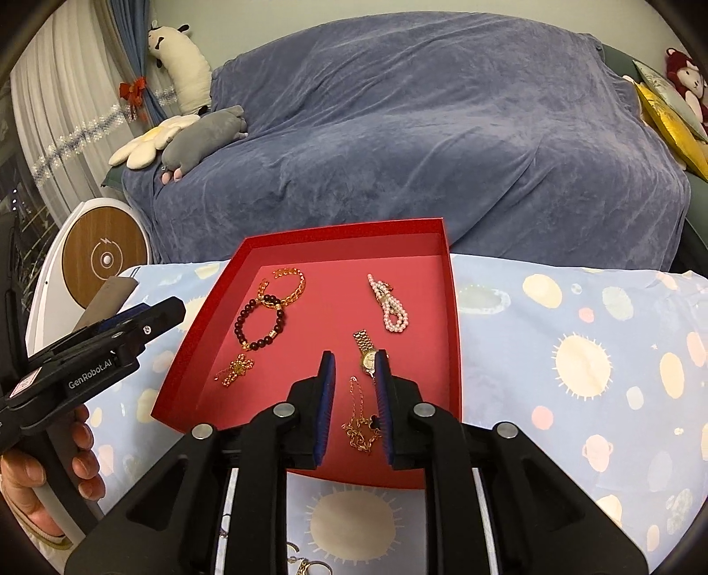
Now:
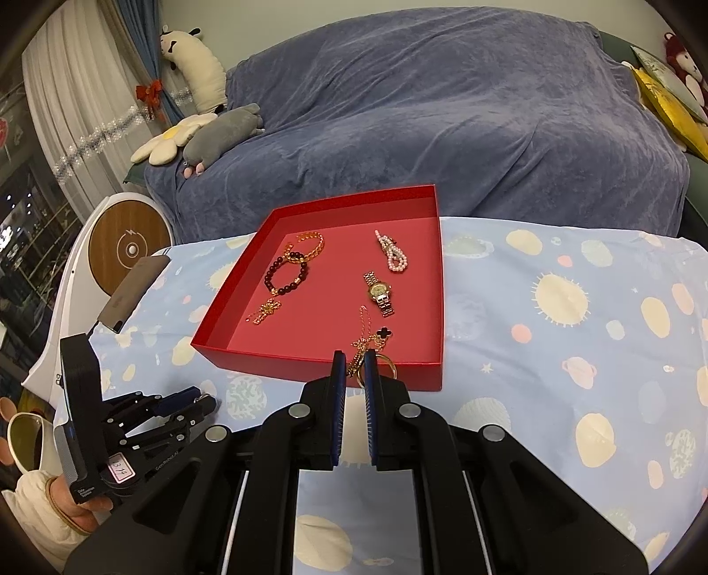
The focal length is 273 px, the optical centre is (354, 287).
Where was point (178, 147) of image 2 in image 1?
[157, 150]
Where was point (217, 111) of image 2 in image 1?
[200, 112]
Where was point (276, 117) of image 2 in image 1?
[261, 120]
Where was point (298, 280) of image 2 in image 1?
[273, 333]
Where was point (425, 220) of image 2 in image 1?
[429, 259]
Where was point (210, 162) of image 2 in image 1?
[189, 168]
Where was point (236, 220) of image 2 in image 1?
[214, 232]
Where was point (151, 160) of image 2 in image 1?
[129, 164]
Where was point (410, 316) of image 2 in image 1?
hidden
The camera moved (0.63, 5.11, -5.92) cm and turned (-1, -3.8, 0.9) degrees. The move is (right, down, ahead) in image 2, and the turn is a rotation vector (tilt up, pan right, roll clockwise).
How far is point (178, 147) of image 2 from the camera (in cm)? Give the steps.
Match in image 1: (157, 150)
Lens distortion: too large to triangulate
Depth ≈ 97.7 cm
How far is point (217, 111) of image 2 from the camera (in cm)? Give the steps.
Match in image 1: (200, 112)
Lens distortion: too large to triangulate
Depth ≈ 132.3 cm
